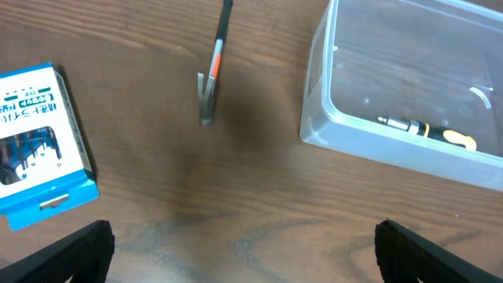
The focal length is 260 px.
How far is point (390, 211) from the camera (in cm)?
29.4
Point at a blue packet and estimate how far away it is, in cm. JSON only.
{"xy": [39, 141], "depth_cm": 23.9}
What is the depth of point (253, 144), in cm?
29.2
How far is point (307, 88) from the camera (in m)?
0.31
